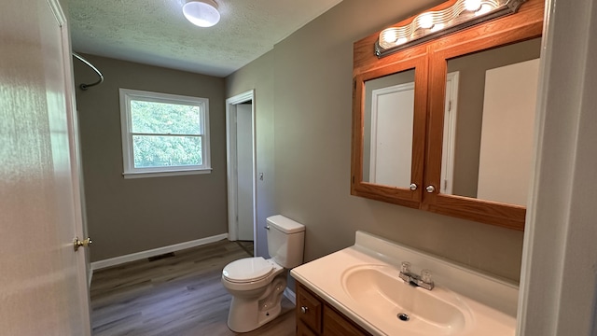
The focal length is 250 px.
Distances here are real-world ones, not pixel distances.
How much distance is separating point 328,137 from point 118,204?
262cm

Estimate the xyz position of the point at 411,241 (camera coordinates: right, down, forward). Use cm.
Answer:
(60, 39, 133)

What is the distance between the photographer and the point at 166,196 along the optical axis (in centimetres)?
319

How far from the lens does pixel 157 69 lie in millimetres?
3000

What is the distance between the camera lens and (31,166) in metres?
0.60

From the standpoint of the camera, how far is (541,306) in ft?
1.03

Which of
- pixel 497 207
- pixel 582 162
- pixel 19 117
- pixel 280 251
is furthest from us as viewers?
pixel 280 251

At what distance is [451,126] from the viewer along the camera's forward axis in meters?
1.10

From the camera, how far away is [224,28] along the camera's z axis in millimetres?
2012

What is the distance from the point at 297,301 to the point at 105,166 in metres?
2.67

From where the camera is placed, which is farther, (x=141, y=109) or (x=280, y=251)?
(x=141, y=109)

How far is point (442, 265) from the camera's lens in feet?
3.88

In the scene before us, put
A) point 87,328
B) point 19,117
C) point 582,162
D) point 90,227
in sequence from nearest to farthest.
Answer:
point 582,162, point 19,117, point 87,328, point 90,227

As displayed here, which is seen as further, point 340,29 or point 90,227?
point 90,227

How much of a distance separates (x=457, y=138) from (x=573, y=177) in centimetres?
91

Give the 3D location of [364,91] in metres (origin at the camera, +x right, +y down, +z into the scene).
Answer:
(0.38, -0.44, 1.46)

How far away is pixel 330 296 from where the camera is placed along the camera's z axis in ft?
3.61

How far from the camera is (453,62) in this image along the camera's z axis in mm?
1082

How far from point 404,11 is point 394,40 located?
0.17 meters

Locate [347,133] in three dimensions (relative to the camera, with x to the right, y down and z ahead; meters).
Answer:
(0.32, -0.22, 1.63)

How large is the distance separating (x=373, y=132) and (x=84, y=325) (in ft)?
5.98

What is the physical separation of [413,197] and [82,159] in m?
3.17

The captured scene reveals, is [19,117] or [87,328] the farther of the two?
[87,328]
